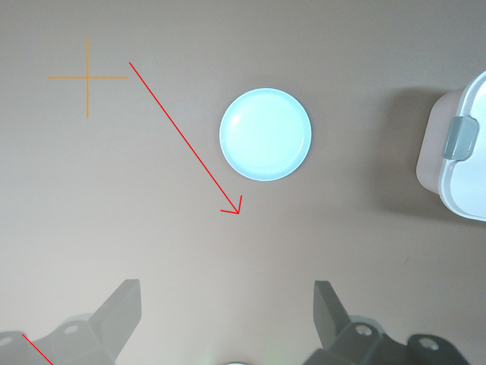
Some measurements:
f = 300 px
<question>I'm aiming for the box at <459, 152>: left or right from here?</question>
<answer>Right.</answer>
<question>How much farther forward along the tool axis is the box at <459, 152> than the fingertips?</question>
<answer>0.287 meters.</answer>
